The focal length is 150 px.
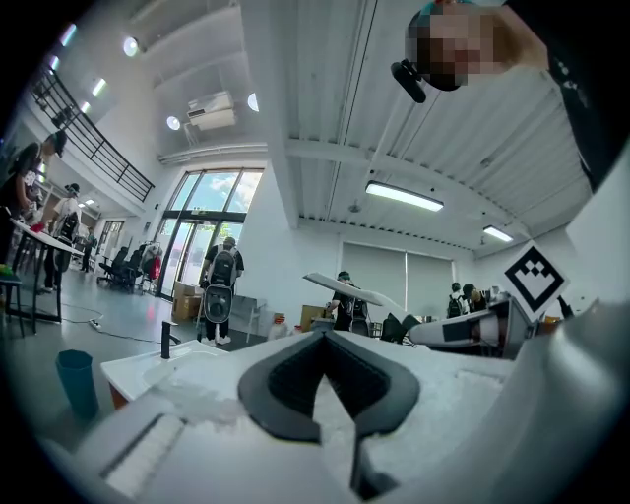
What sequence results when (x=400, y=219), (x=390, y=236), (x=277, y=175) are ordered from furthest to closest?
(x=390, y=236)
(x=400, y=219)
(x=277, y=175)

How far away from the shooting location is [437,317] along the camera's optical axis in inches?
123.58

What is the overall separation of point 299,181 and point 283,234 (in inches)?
54.16

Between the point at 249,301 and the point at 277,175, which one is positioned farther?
the point at 249,301

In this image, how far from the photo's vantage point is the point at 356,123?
1222 mm

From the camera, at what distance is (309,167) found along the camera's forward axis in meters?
1.94

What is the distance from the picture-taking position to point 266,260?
10.236 feet

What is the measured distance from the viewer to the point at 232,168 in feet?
13.70

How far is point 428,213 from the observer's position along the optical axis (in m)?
2.42

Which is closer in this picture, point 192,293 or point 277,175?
point 277,175

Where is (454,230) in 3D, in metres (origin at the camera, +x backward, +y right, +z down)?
(-2.773, 3.207, -0.574)

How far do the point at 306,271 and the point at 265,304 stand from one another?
1075 millimetres

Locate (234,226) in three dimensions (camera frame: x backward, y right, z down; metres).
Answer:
(-3.669, -2.272, -0.761)

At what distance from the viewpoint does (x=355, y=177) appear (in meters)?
1.99

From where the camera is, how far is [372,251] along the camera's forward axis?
3446 mm

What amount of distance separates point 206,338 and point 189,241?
10.475ft

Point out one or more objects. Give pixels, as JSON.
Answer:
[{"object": "squeegee blade", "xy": [345, 288]}]

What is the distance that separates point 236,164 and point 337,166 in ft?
13.23
